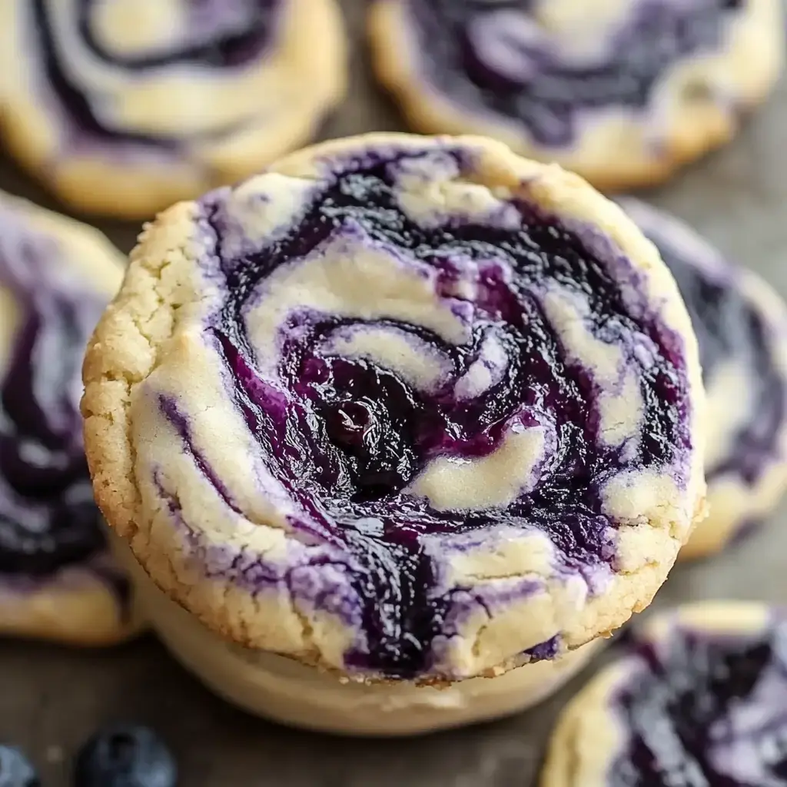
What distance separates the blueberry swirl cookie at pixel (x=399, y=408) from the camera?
It's about 22.7 cm away.
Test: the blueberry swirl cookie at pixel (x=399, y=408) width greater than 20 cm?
no
